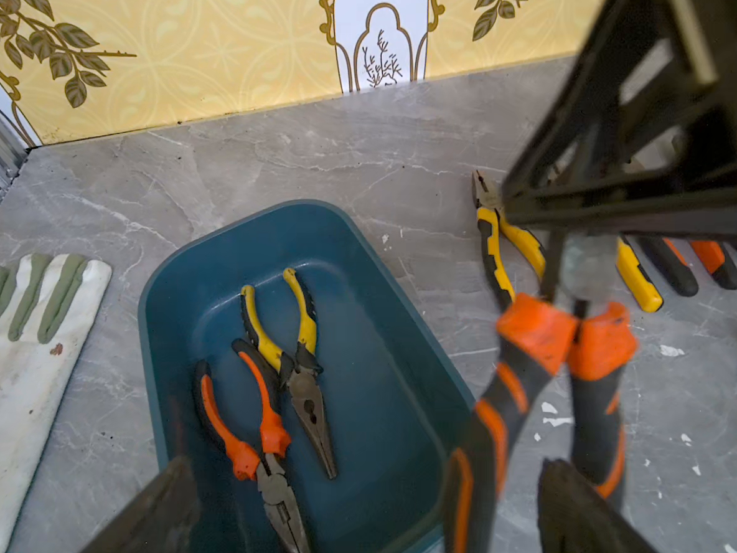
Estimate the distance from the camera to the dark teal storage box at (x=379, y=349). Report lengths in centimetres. around 32.7 cm
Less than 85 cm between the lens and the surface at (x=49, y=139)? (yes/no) yes
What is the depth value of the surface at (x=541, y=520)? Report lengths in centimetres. around 9.3 cm
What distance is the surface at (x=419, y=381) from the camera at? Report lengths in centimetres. around 30.1 cm
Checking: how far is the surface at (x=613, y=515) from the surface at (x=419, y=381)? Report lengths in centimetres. around 22.7 cm
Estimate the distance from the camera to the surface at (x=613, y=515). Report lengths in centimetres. around 7.6 cm
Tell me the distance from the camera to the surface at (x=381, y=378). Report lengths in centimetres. around 31.3 cm
